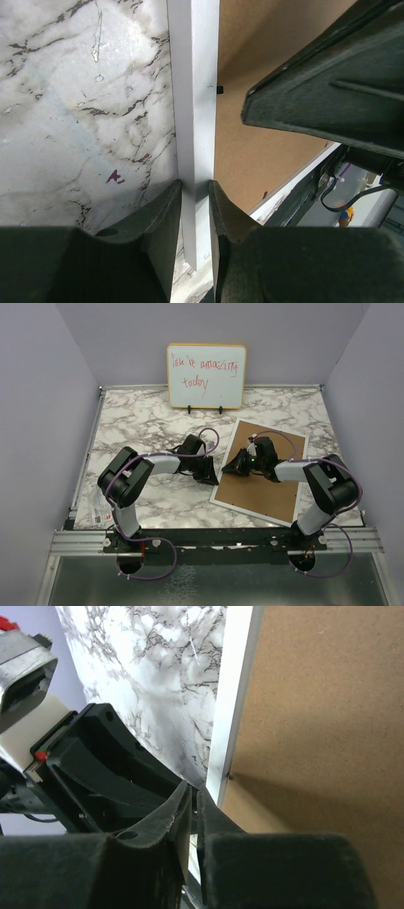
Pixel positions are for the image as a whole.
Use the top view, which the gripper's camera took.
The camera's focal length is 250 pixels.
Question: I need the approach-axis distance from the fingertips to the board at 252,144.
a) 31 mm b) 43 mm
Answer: b)

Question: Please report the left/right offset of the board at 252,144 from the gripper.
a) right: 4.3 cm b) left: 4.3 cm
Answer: a)

